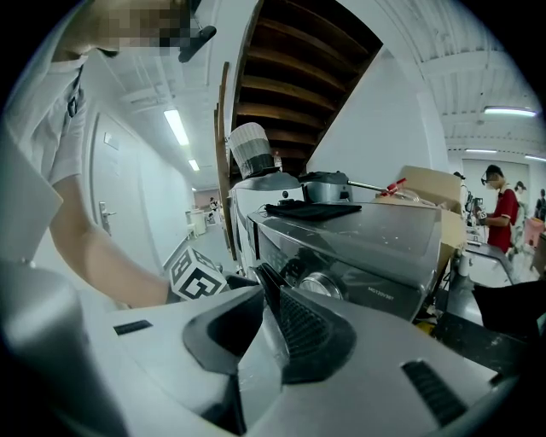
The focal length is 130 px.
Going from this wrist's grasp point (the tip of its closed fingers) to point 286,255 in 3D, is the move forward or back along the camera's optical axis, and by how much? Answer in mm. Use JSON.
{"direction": "forward", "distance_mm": 129}

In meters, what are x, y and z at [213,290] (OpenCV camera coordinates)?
(-0.095, 0.111, 0.180)

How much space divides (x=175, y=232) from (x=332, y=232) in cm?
322.1

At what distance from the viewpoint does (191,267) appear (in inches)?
6.53

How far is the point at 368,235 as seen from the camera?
176 mm

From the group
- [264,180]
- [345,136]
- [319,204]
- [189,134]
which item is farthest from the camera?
[189,134]

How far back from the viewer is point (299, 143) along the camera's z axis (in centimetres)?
165.7

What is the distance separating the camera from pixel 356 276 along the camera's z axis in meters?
0.114

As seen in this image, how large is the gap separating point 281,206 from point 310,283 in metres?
0.453

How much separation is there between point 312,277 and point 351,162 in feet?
5.687

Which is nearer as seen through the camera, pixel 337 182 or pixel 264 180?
pixel 264 180

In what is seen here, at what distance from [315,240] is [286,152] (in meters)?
1.901

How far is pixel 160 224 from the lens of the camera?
1841mm

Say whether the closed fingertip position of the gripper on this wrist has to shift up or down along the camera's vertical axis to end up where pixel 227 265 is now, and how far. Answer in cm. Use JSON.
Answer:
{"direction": "down", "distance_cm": 62.3}

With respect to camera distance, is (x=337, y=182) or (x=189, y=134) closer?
(x=337, y=182)

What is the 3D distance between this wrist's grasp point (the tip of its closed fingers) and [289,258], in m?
0.124

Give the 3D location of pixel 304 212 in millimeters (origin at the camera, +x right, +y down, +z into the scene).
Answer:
(104, -30, 415)

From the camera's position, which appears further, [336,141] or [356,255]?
[336,141]

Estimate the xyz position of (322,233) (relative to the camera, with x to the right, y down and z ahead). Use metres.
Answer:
(0.085, 0.022, 0.216)

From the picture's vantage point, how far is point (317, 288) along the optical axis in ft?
0.472

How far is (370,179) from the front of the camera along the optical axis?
1244 millimetres

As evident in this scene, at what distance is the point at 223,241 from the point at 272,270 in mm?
2822

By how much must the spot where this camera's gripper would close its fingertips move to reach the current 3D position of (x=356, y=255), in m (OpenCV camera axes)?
(0.101, -0.014, 0.022)

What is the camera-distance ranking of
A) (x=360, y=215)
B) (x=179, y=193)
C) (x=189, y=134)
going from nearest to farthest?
(x=360, y=215), (x=189, y=134), (x=179, y=193)

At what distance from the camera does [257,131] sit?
94.3 cm

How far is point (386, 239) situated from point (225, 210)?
6.267 ft

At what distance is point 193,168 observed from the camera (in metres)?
3.355
